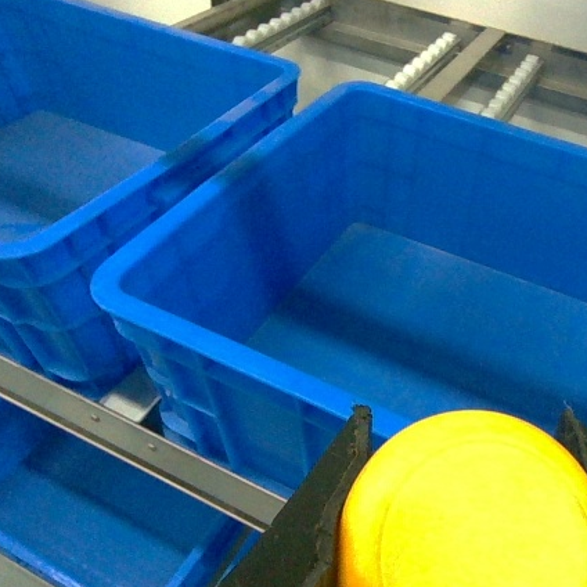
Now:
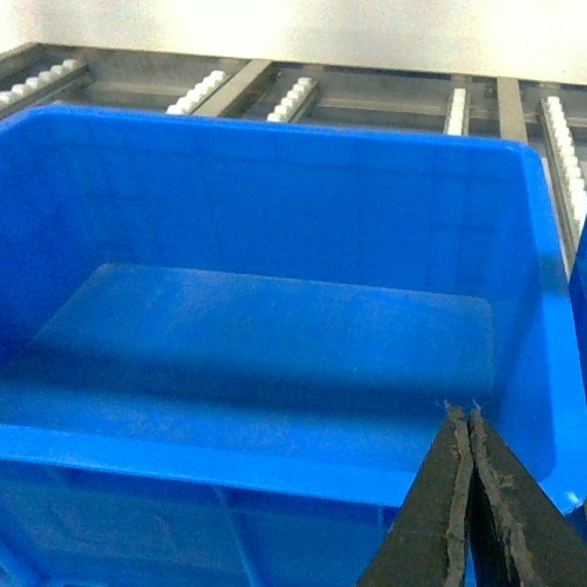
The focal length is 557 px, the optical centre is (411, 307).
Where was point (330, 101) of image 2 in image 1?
[551, 83]
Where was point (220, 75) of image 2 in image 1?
[451, 37]
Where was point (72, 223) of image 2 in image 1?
[346, 186]
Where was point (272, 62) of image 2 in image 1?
[504, 34]
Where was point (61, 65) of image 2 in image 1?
[310, 3]
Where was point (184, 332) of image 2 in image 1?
[423, 308]
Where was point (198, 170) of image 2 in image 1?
[476, 167]
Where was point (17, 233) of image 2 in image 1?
[314, 192]
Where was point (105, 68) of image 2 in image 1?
[345, 11]
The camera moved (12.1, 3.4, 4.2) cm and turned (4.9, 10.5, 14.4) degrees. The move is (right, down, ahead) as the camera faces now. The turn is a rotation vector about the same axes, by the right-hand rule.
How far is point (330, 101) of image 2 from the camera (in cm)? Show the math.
Same point in image 1: (551, 83)
Lens distortion: small
With the camera's turn undone = (551, 83) rotated by (-4.9, -10.5, -14.4) degrees = (394, 126)
Disparity in x = 394 − 330 = 64 px
Pixels from centre = 394 − 411 = -17 px
Depth = (focal length × move right − pixels from centre × move ahead) / disparity = (557 × 12.1 − (-17) × 4.2) / 64 = (6739.7 − (-71.4)) / 64 = 6811.1 / 64 = 106.4 cm
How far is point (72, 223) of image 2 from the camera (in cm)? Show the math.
Same point in image 1: (346, 186)
Lens distortion: small
With the camera's turn undone = (346, 186) rotated by (-4.9, -10.5, -14.4) degrees = (218, 264)
Disparity in x = 218 − 72 = 146 px
Pixels from centre = 218 − 411 = -193 px
Depth = (focal length × move right − pixels from centre × move ahead) / disparity = (557 × 12.1 − (-193) × 4.2) / 146 = (6739.7 − (-810.6)) / 146 = 7550.3 / 146 = 51.7 cm
